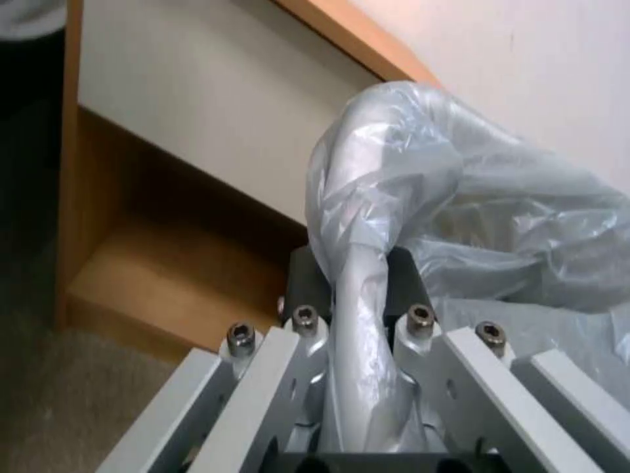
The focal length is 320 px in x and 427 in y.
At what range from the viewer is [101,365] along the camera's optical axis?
445 mm

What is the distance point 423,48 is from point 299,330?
2.008 feet

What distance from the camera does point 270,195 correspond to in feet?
1.15

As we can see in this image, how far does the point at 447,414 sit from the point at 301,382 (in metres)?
0.04

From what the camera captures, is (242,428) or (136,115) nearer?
(242,428)

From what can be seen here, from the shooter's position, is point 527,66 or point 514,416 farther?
point 527,66

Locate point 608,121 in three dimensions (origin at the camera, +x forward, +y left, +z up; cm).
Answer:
(66.3, -61.2, 17.8)

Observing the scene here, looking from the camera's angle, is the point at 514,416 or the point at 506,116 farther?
the point at 506,116

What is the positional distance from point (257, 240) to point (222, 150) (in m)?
0.34

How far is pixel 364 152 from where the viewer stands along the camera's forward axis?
111mm

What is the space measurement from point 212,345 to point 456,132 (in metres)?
0.43

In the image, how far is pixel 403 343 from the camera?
9.4cm

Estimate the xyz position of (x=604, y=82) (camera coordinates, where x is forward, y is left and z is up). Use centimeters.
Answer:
(63.0, -57.2, 22.8)

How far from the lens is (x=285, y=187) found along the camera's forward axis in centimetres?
34.7

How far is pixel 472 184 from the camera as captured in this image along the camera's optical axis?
13.7 cm

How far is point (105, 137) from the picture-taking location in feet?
1.27

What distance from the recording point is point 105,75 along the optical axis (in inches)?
11.65

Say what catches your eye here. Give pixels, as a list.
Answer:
- garbage bag (459, 198)
